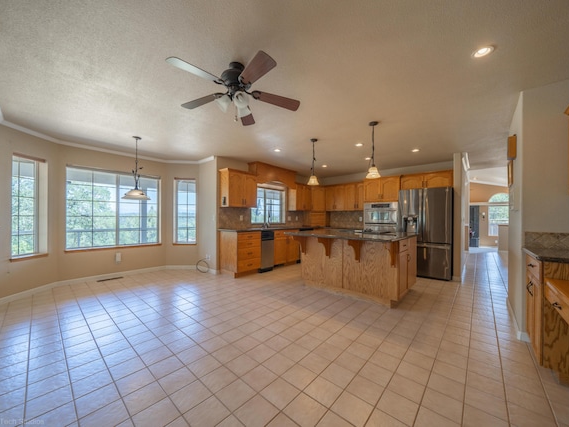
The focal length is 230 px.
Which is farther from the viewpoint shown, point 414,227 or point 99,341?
point 414,227

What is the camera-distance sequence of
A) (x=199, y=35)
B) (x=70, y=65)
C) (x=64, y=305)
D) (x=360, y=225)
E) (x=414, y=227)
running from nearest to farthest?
(x=199, y=35) < (x=70, y=65) < (x=64, y=305) < (x=414, y=227) < (x=360, y=225)

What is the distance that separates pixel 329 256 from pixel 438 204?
274 centimetres

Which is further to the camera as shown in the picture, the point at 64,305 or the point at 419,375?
the point at 64,305

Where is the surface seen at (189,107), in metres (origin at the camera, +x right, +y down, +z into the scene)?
(-0.92, -1.03, 2.21)

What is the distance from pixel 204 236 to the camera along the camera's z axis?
551cm

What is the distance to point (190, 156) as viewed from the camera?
17.2 feet

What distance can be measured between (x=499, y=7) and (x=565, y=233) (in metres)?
2.15

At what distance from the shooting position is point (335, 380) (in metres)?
1.79

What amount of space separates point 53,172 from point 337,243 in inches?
203

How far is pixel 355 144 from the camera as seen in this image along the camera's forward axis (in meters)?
4.21

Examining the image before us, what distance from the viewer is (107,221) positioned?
4.81 metres

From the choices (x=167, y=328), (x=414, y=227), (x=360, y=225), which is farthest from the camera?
(x=360, y=225)

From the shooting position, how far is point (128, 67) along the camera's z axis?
205cm

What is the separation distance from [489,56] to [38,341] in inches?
197

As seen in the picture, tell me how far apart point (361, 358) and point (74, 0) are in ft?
11.1

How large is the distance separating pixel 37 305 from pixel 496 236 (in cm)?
1463

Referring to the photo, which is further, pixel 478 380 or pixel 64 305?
pixel 64 305

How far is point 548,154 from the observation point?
2248 millimetres

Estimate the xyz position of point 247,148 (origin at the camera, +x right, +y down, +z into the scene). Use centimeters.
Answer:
(-75, -131, 459)

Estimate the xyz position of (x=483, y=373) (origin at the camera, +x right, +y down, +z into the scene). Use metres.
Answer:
(1.64, 1.32, 1.86)

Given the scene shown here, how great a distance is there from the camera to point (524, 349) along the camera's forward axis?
2186 millimetres

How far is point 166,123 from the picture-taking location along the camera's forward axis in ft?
11.0
